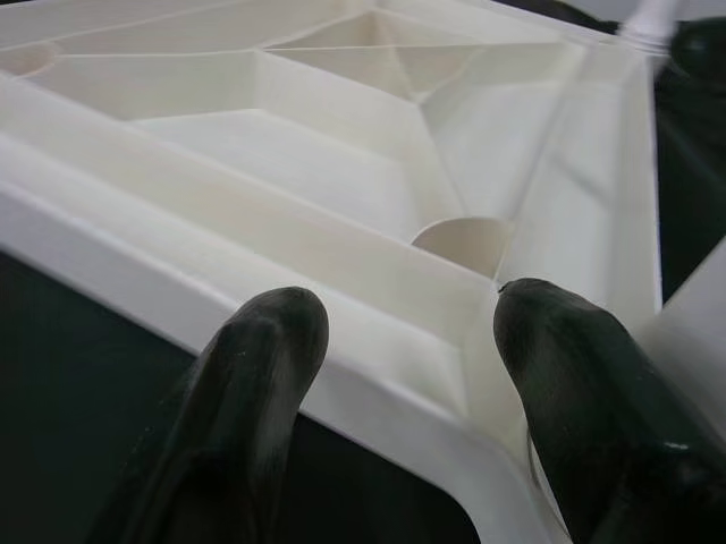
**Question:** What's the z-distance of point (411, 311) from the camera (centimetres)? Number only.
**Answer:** 13.9

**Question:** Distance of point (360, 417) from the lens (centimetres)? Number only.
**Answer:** 11.7

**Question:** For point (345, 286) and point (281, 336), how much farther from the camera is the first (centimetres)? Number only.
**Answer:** 6.8

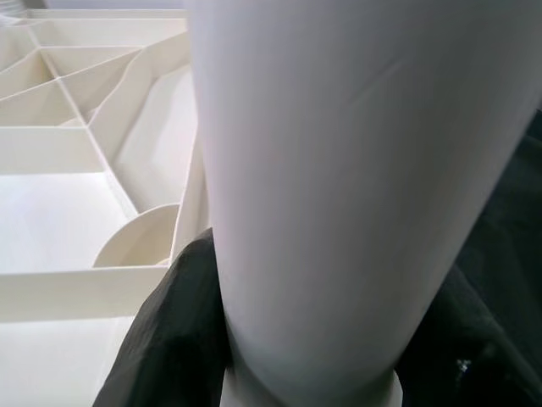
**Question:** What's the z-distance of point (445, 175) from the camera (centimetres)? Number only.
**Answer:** 4.9

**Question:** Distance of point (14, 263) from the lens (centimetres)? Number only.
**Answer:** 16.5

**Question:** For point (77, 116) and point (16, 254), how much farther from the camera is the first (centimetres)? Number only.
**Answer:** 10.2

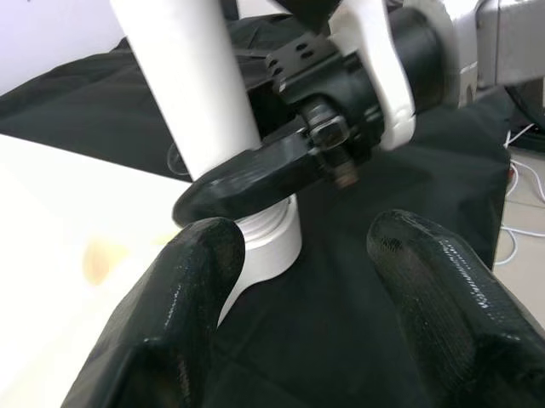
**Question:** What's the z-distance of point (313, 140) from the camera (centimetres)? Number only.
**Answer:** 13.5

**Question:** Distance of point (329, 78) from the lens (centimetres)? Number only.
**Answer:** 13.5

